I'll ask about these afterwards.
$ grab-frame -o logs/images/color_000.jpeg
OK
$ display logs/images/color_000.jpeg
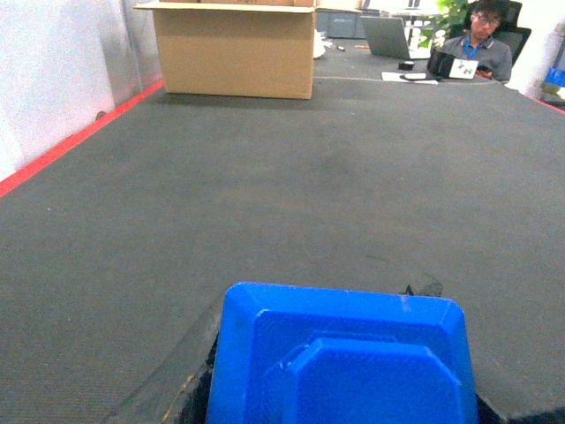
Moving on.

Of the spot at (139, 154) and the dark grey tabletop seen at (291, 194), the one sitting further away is the spot at (139, 154).
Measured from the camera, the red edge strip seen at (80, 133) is 85.0 cm away.
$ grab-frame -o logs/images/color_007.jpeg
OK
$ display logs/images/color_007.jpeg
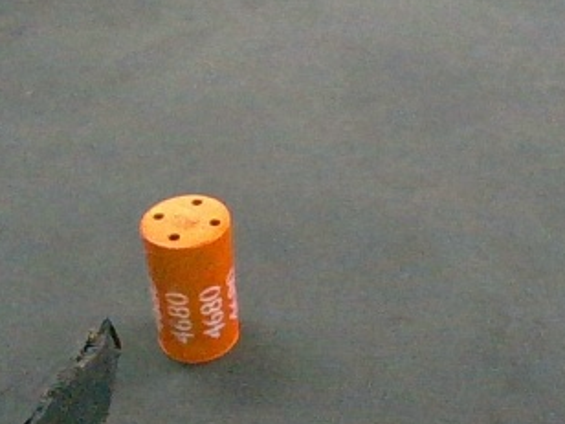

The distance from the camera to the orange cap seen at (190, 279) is 37.2 cm.
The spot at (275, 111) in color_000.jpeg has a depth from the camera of 100.2 cm.
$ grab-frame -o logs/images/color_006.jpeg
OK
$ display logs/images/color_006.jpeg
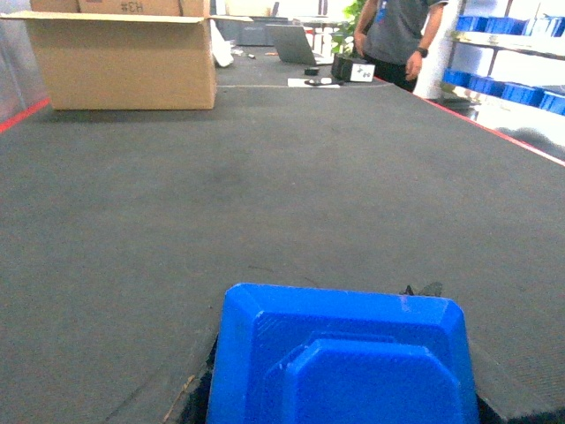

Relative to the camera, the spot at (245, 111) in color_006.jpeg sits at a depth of 110.2 cm.
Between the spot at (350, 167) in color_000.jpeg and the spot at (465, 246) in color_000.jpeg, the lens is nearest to the spot at (465, 246) in color_000.jpeg.
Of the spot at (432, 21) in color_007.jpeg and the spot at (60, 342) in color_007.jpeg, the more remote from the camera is the spot at (432, 21) in color_007.jpeg.
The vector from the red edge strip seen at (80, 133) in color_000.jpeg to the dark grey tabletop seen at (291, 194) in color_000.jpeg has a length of 59.3 cm.
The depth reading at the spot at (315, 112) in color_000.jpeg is 100.5 cm.
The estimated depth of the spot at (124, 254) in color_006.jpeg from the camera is 46.7 cm.
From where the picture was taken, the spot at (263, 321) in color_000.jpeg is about 6.3 cm away.
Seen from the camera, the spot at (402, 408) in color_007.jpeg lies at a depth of 37.7 cm.
